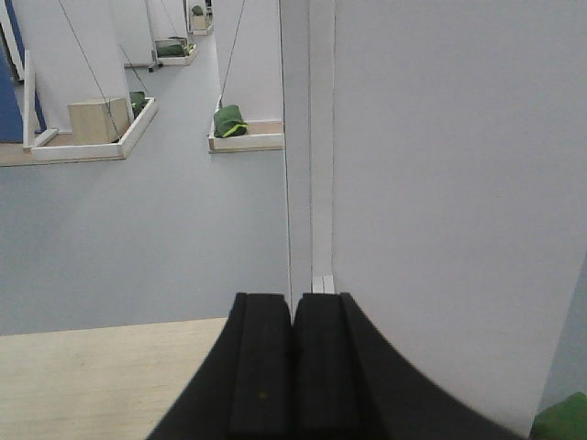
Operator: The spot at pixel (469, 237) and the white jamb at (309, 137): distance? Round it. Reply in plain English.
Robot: The segment joining the spot at pixel (469, 237) and the white jamb at (309, 137) has a length of 29 centimeters.
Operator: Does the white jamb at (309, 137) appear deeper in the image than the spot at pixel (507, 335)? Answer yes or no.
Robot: No
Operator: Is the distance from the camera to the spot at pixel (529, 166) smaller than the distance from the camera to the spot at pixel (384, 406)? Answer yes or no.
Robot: No
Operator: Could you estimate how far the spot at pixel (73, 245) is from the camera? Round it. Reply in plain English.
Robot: Looking through the camera, the spot at pixel (73, 245) is about 263 centimeters away.
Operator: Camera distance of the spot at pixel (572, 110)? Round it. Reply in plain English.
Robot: The spot at pixel (572, 110) sits 58 centimeters from the camera.
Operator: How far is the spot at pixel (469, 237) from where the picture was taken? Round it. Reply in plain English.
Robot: The depth of the spot at pixel (469, 237) is 67 centimeters.
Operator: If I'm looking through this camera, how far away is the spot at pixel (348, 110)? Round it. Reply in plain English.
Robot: The spot at pixel (348, 110) is at a depth of 57 centimeters.
